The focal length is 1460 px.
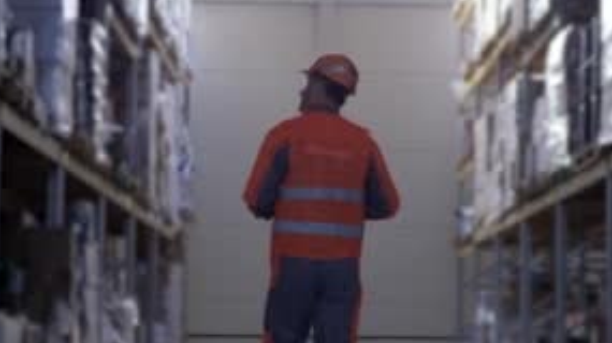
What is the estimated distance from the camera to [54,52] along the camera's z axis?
9.47 m

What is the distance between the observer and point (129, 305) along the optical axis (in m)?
12.3

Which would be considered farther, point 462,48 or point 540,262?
point 462,48

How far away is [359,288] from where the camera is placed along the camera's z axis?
18.3ft

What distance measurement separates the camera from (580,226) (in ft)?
46.8

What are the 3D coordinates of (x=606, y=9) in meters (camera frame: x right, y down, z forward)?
(1.91, -1.03, 9.22)

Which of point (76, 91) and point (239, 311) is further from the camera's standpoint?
point (239, 311)

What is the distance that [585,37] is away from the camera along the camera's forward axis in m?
10.4

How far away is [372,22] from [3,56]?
1342cm

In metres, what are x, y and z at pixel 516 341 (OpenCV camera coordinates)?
(2.21, 1.79, 15.15)

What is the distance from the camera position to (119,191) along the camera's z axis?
12964 millimetres

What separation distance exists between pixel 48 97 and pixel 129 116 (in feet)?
14.9

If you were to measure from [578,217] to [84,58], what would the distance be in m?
5.39

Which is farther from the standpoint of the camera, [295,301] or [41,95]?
[41,95]

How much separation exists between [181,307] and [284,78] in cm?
406

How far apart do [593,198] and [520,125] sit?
1.50m

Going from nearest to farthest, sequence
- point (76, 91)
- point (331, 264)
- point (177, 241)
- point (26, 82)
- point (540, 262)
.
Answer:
point (331, 264), point (26, 82), point (76, 91), point (540, 262), point (177, 241)

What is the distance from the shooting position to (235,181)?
21.2 m

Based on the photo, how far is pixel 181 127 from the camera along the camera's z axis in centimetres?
1839

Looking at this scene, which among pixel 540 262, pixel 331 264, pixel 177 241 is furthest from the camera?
pixel 177 241

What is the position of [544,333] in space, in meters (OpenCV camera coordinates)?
(2.16, 1.47, 13.05)

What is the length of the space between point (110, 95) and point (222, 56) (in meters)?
7.10

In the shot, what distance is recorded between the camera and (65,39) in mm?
9599
